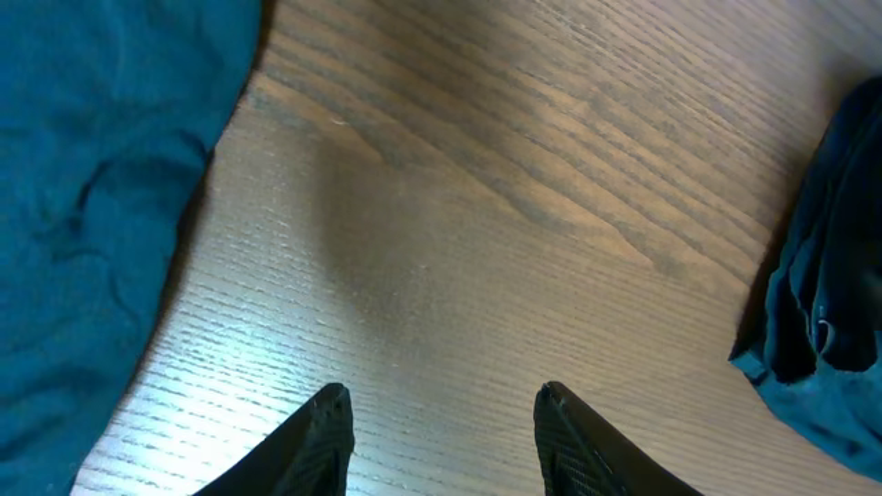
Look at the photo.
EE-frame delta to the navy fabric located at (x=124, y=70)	Left: 0.113 m; up: 0.060 m; forward: 0.098 m
